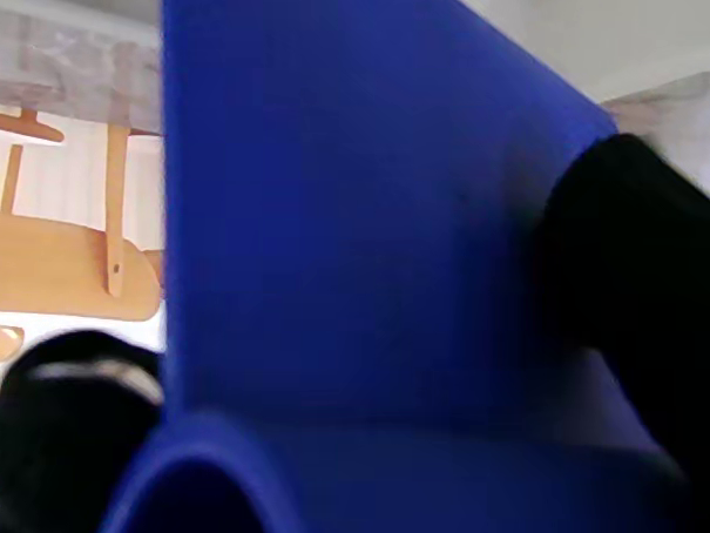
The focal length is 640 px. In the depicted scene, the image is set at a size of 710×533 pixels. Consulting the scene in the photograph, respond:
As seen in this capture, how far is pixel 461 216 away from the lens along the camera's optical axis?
0.084 metres

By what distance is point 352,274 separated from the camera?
6.7 cm

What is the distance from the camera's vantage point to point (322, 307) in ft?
0.206

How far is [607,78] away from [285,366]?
15.9cm

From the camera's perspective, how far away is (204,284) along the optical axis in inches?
2.14

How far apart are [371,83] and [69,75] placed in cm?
27.9

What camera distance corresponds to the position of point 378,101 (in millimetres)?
79

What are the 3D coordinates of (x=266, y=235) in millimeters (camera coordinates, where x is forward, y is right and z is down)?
(61, -8, -3)

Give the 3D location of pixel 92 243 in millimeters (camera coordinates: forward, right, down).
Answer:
(361, -151, -13)

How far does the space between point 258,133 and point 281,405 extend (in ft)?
0.089

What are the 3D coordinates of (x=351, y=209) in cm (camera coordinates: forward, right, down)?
(7.0, 0.0, -0.6)

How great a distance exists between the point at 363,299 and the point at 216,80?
26 mm

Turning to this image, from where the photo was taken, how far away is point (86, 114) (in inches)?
14.41

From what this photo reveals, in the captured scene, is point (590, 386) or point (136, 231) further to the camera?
point (136, 231)

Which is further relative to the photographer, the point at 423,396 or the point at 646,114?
the point at 646,114

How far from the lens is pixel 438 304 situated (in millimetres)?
75

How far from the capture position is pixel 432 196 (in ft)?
0.265

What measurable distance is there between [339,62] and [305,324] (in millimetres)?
33

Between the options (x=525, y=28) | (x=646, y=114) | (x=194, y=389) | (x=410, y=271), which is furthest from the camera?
(x=646, y=114)

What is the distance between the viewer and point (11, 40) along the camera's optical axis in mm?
269

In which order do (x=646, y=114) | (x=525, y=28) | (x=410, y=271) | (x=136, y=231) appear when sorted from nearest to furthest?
(x=410, y=271) < (x=525, y=28) < (x=646, y=114) < (x=136, y=231)
